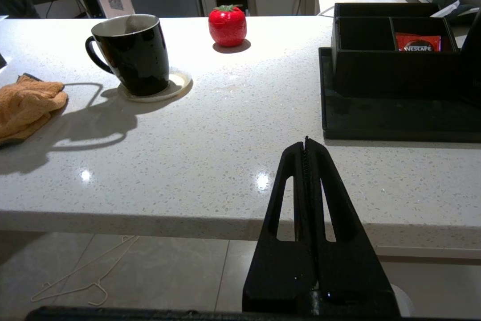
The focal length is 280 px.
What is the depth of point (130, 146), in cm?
34.6
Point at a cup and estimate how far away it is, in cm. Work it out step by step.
Position in the image: (132, 54)
Edge pixels: (107, 62), (166, 47)
Apparent span = √((166 - 107)² + (62 - 47)²) = 61 px
True span ≈ 8.4 cm
Depth = focal length × true span / apparent span = 280 × 8.4 / 61 = 38.6 cm
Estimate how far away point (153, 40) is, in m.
0.391
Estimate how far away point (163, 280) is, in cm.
103.3
